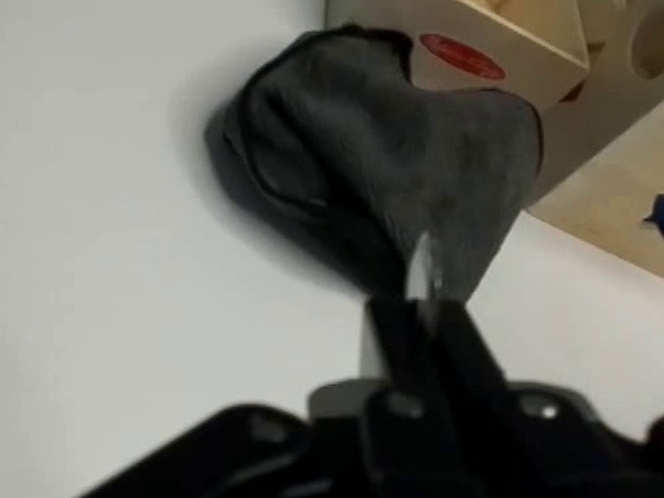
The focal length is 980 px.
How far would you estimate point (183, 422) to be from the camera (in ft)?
1.147

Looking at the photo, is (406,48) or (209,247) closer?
(209,247)

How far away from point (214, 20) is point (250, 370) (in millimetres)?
191

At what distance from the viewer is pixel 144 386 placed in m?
0.348

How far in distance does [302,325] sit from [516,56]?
0.210 meters

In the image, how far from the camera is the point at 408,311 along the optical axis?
16.4 centimetres

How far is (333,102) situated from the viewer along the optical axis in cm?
44.4

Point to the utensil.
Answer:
[422, 263]

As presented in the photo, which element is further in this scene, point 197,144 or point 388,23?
point 388,23

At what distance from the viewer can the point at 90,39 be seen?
424mm

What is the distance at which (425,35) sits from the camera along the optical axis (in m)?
0.519

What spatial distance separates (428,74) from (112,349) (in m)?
0.261

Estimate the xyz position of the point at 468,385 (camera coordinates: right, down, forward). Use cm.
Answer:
(1.9, 1.9, 14.0)

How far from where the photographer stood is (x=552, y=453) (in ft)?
0.393

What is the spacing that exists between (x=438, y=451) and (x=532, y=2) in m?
0.538

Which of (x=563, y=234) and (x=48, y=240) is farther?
(x=563, y=234)

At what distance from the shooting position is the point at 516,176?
479mm

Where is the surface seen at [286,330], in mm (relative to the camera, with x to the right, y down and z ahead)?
(-19, 33, 400)
